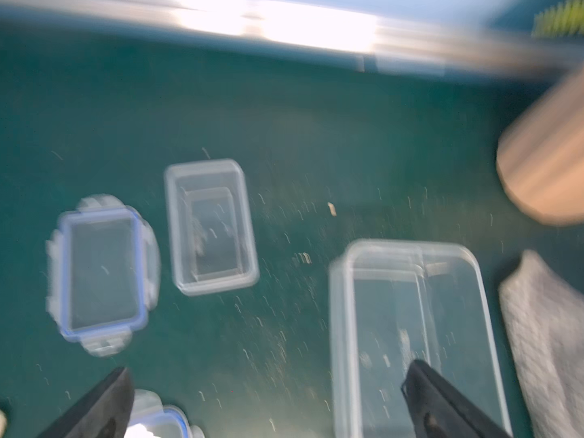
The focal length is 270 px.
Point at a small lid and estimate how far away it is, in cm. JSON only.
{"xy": [103, 250], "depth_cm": 32.1}
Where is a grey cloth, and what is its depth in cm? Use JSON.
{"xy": [575, 342], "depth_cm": 35.8}
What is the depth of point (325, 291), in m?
0.343
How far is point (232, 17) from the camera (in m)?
0.352
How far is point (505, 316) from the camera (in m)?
0.363
